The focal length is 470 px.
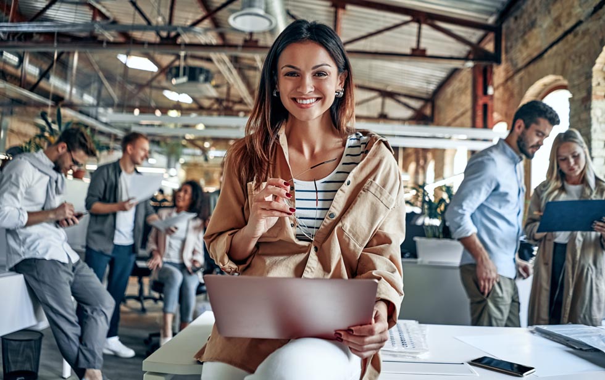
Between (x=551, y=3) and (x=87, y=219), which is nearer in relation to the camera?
(x=87, y=219)

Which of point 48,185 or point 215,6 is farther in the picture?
point 215,6

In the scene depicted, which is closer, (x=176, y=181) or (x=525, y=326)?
(x=525, y=326)

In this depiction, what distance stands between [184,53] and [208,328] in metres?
7.61

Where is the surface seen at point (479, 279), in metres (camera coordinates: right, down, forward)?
(0.91, 0.46, 2.41)

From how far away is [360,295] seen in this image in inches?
38.7

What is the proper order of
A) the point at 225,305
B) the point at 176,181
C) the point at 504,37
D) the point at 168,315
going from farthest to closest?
the point at 176,181
the point at 504,37
the point at 168,315
the point at 225,305

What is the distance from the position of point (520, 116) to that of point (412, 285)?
4.92ft

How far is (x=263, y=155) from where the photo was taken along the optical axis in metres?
1.39

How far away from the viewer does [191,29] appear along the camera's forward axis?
6277 mm

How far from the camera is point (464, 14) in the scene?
7.60 m

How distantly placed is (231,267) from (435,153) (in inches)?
418

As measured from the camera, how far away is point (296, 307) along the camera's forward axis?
1.02 m

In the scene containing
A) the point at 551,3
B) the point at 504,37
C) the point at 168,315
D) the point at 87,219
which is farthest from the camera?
the point at 504,37

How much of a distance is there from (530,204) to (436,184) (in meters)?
1.67

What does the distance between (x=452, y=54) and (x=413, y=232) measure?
5736 mm

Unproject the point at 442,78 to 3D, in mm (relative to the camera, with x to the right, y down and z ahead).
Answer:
(3060, -2438, 10320)

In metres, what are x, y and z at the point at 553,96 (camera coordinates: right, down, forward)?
(3.34, -1.24, 6.27)

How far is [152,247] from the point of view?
432 cm

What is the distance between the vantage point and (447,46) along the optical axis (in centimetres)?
858

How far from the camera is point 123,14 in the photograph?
27.4 ft

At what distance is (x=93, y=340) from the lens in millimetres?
2857

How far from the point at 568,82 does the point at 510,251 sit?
3.84 metres
